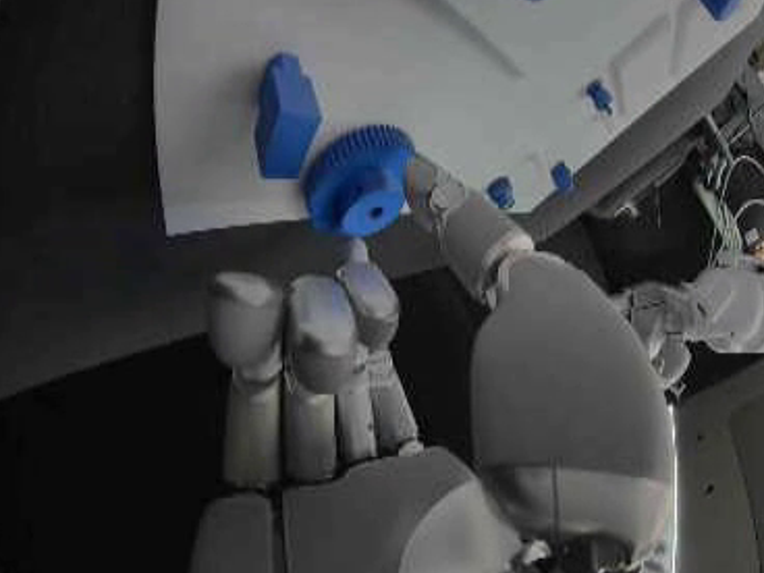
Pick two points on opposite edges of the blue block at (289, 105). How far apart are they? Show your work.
Actual span ≈ 3.1 cm
Edges: (282, 178), (294, 56)
Span in the image = sqrt((294 - 282)^2 + (178 - 56)^2) = 123 px
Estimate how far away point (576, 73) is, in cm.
14.1
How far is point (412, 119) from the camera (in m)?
0.13
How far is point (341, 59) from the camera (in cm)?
8.3
